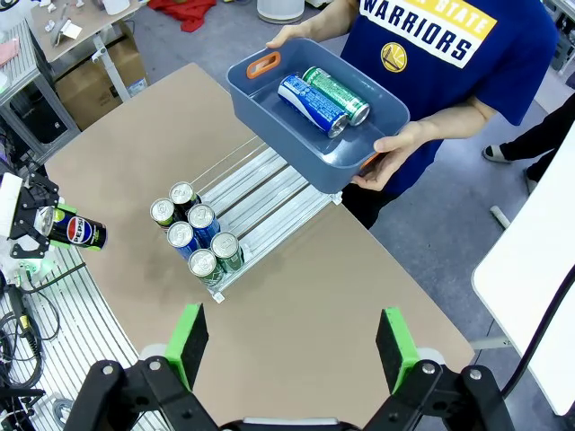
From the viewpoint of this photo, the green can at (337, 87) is 0.538 meters away.
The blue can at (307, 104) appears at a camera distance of 0.538 meters.
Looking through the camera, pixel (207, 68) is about 2.087 meters away.
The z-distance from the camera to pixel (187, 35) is 2.237 meters.
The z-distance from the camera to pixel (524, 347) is 0.675 meters.
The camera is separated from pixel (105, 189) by 0.782 meters.
